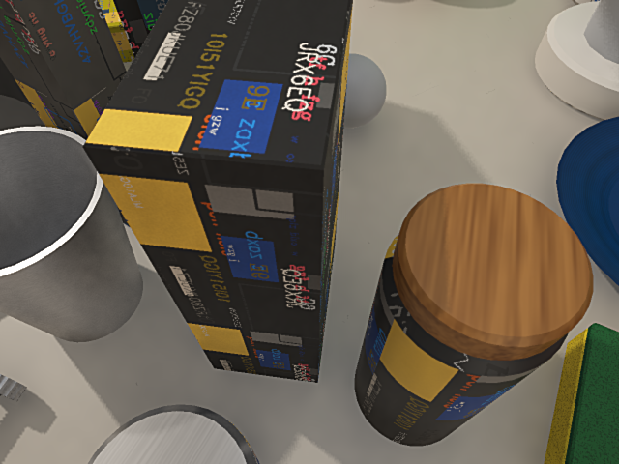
How far back from the lens is the cup at (81, 263) (millimeters)? No need to be exact.
208 mm

what is distance of the jar at (466, 308) to the camera
In millimeters, please. No need to be exact.
121 mm

The box at (236, 171) is how far from the camera (millimeters)? No need to be exact.
112 mm

Which one is more distant from the lens: pixel (498, 426) or pixel (275, 163)?
pixel (498, 426)

Okay, pixel (521, 314) versus pixel (73, 72): which one's closer to the camera?
pixel (521, 314)

Measured from the camera, is pixel (512, 290) farther than pixel (557, 368)?
nope

